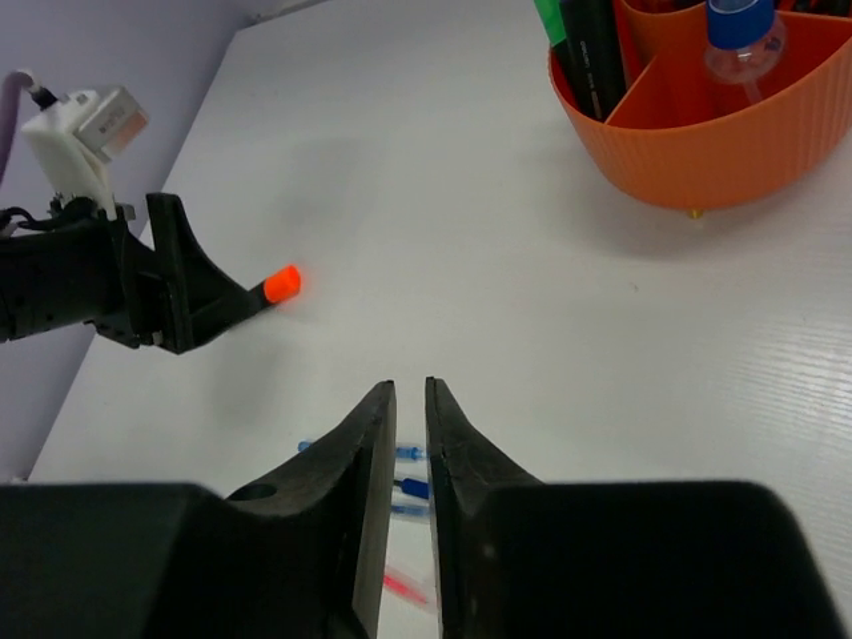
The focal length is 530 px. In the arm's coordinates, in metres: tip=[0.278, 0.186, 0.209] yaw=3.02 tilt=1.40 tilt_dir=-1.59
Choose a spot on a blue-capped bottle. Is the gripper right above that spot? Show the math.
Blue-capped bottle: pixel (747, 33)
Where the gripper would land: (602, 492)
Error right in the picture ≈ 0.120 m
Error up in the picture ≈ 0.146 m
Picture right, in the arm's axes = (cos(yaw), sin(yaw)) = (cos(3.02), sin(3.02)) = (-0.993, 0.121)
Picture up, in the arm's axes = (-sin(yaw), cos(yaw)) = (-0.121, -0.993)
Move = error right × picture right + error up × picture up = 0.120 × (-0.993, 0.121) + 0.146 × (-0.121, -0.993) = (-0.137, -0.130) m
New position = tip + move = (0.278, 0.186) + (-0.137, -0.130) = (0.141, 0.056) m
Length of the move = √((-0.137)² + (-0.130)²) = 0.189 m
Lined up (within 0.02 m)? 0.189 ≥ 0.02, so no
